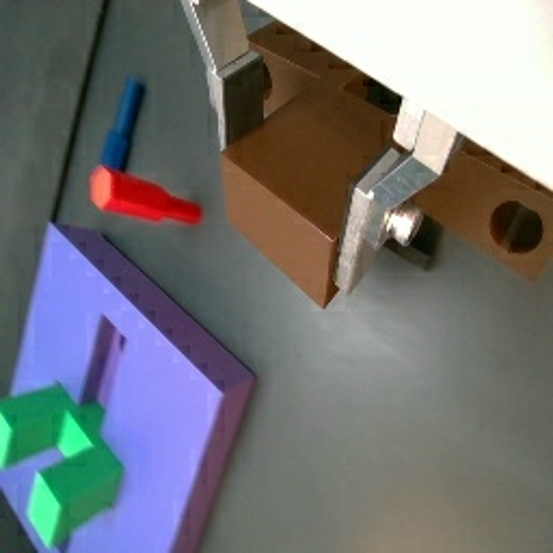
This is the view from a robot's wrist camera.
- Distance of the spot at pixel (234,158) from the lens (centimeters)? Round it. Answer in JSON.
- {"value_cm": 15}
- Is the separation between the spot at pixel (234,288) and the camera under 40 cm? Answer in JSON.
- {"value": true}
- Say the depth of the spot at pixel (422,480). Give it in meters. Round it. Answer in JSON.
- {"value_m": 0.23}
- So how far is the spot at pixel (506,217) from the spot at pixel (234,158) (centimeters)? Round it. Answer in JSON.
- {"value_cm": 14}
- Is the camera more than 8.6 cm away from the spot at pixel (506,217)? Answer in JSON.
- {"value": true}
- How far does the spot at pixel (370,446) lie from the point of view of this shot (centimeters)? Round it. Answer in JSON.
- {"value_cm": 25}
